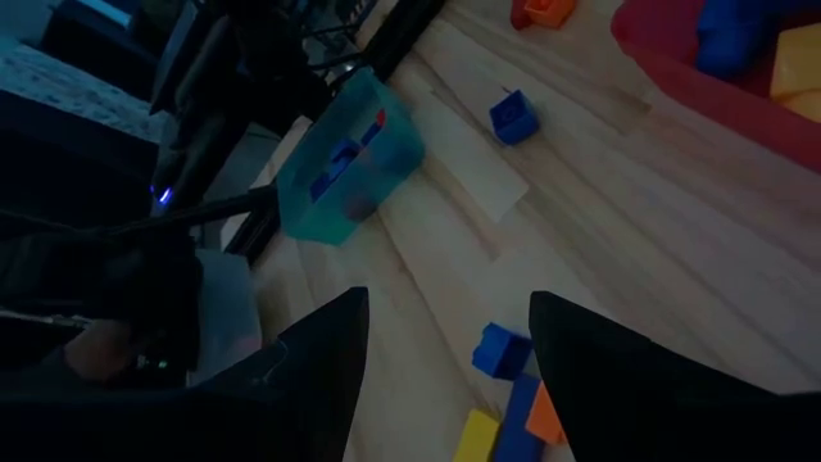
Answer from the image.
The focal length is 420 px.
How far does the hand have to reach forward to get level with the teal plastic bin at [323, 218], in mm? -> 342 mm.
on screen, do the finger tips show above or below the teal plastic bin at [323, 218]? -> Below.
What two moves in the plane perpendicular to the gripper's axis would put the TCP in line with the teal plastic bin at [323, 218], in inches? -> Left by 4.3 in, down by 3.6 in.
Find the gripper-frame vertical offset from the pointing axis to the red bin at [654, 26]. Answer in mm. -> Up by 86 mm.
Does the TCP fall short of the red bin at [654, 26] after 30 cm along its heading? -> No.
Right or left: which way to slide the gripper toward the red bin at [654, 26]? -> Right.
